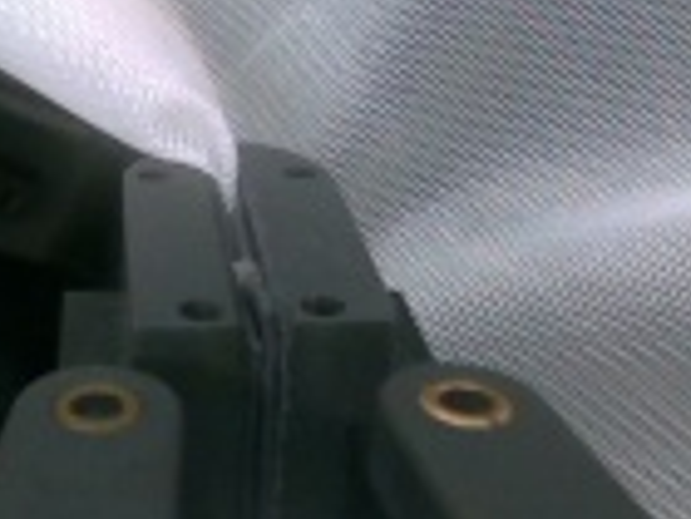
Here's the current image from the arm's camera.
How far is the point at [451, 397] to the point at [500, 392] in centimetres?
0.3cm.
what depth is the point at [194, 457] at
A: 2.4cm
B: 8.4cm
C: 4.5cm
B
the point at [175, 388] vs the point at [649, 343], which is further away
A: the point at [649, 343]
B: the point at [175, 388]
A
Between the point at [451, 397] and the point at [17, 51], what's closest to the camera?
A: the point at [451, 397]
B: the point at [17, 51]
A
